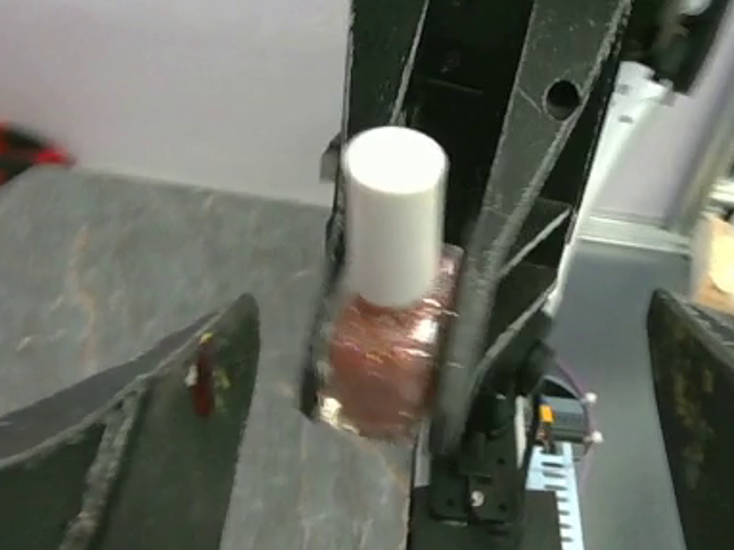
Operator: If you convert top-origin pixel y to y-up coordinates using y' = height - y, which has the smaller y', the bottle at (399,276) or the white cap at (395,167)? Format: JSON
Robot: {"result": "the bottle"}
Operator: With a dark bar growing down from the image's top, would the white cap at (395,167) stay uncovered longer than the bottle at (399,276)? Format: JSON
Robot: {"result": "no"}
